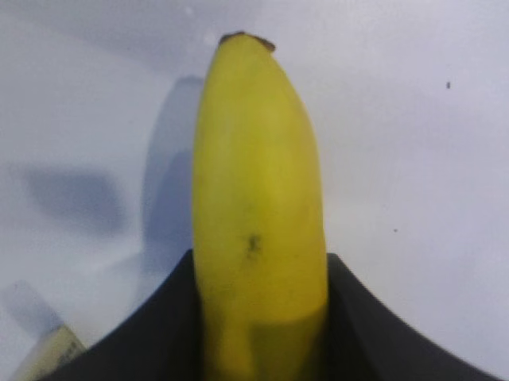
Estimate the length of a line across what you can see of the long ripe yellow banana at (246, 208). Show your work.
Physical size ≈ 3.1 cm
Endpoints: (193, 211), (321, 204)
Apparent size = √((321 - 193)² + (211 - 204)²) = 128 px
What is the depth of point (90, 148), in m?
0.13
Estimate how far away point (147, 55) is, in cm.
12.7
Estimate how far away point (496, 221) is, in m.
0.15
